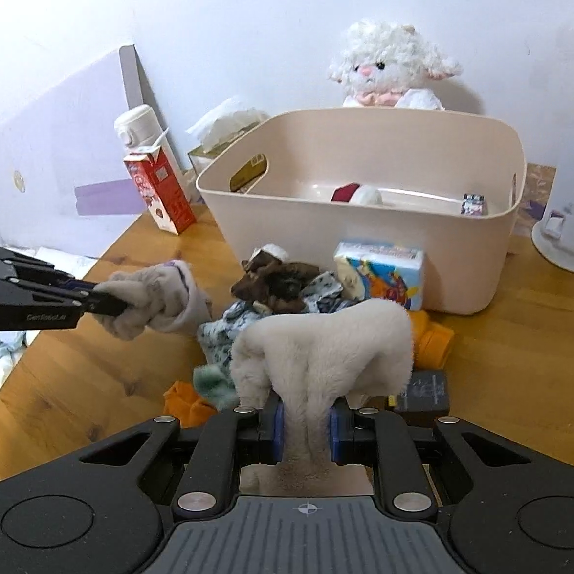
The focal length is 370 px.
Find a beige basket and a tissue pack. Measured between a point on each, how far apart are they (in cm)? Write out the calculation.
Beige basket: at (425, 158), depth ≈ 39.0 cm
Tissue pack: at (370, 271), depth ≈ 26.3 cm
Offset across the image ≈ 17.7 cm
Depth offset = 39.0 − 26.3 = 12.7 cm
Distance = √(offset across the image² + depth offset²) = √(17.7² + 12.7²) = 21.8 cm
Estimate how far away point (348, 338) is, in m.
0.121
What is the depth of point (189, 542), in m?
0.046
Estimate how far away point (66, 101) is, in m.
0.653
